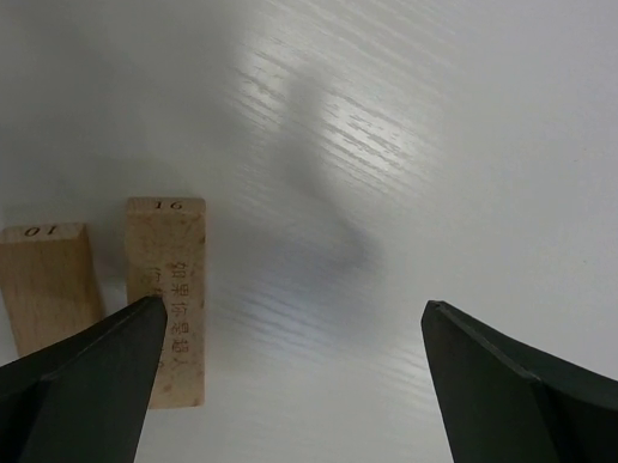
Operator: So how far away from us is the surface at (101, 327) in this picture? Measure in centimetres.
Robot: 11.3cm.
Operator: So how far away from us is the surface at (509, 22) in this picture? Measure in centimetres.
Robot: 15.5cm.
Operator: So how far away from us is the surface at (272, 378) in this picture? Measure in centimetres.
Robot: 18.7cm.
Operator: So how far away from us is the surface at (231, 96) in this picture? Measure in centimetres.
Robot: 14.4cm.
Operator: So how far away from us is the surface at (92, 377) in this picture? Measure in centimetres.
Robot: 9.7cm.
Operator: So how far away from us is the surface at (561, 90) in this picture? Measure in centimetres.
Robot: 16.8cm.
